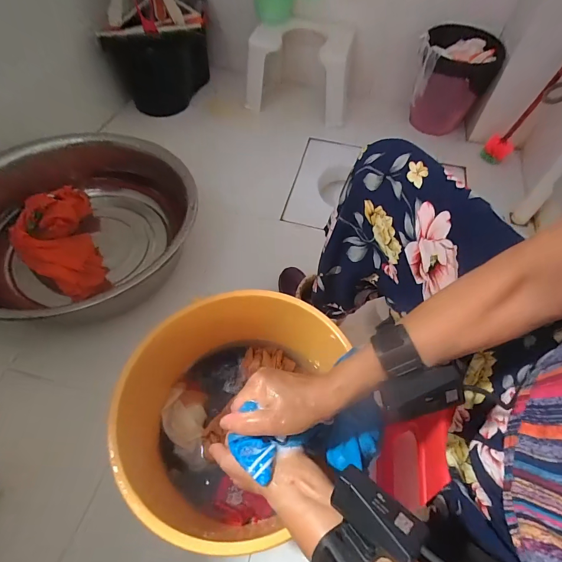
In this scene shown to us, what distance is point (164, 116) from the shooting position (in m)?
1.51

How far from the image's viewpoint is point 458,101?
1184mm

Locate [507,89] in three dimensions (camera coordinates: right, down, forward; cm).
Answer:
(78.8, -66.3, 116.5)

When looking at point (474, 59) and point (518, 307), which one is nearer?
point (518, 307)

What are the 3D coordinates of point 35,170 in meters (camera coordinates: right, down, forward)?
(-0.675, -0.302, 0.964)

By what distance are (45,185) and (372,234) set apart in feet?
3.24

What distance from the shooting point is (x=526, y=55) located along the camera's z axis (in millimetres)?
1074

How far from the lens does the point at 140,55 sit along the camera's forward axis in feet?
4.00

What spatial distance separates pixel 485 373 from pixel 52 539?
77.2 centimetres

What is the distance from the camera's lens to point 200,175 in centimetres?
174.0

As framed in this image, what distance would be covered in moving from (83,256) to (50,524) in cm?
54.9

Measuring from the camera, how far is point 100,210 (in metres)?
0.98

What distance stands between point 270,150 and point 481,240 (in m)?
1.45

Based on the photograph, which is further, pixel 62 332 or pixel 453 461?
pixel 62 332

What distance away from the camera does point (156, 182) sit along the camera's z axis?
103.0 centimetres

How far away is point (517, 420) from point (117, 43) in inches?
58.15

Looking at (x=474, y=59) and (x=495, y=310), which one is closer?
(x=495, y=310)

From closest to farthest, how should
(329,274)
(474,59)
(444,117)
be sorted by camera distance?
(329,274) < (474,59) < (444,117)

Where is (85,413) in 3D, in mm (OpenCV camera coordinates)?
(-427, 292, 747)

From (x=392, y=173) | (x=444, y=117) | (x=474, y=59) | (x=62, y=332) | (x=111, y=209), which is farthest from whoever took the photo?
(x=444, y=117)

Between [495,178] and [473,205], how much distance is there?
98.5 centimetres

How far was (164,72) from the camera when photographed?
130.7 cm

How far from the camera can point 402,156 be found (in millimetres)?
435
